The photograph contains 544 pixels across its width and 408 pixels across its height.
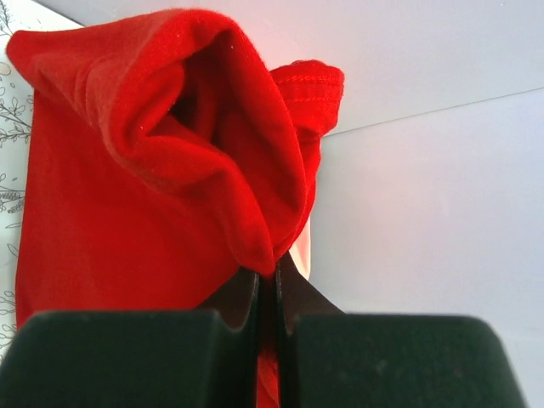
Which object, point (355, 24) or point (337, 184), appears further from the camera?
point (337, 184)

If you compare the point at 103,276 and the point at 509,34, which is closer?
the point at 103,276

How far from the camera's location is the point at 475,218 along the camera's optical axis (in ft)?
1.175

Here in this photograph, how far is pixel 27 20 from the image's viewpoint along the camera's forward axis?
248mm

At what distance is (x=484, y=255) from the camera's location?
0.347m

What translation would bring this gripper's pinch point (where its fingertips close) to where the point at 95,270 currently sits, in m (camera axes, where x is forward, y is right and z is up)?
(0.015, -0.086, -0.012)

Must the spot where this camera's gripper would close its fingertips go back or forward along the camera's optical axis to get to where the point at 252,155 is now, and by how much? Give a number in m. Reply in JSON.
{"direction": "back", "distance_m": 0.029}

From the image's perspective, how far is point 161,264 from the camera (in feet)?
0.493

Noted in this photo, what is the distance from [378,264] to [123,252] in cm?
34.0

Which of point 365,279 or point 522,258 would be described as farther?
point 365,279

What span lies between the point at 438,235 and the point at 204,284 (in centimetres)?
32.7

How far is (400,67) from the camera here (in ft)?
1.049

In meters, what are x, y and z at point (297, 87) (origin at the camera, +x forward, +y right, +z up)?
(0.119, 0.009, 0.043)

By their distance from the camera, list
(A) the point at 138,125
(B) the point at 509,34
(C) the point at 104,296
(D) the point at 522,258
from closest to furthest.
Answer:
1. (A) the point at 138,125
2. (C) the point at 104,296
3. (B) the point at 509,34
4. (D) the point at 522,258

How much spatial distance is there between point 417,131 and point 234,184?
374mm

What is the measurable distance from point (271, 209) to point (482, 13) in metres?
0.247

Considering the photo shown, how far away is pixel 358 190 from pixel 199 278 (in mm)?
357

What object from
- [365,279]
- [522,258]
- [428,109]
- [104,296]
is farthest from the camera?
[365,279]

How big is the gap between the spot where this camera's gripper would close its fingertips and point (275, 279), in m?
0.048

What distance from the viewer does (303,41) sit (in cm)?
29.1

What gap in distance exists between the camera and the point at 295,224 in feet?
0.389

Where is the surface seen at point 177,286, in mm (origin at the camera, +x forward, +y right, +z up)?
(146, -42, -34)

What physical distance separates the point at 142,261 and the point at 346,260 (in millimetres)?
345

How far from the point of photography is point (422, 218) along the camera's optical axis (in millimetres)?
397

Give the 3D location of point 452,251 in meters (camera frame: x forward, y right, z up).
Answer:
(0.369, 0.201, -0.048)

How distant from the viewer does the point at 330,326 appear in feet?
0.107

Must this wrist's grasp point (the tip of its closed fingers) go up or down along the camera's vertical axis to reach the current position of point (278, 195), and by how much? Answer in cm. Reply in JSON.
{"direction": "up", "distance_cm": 2.3}
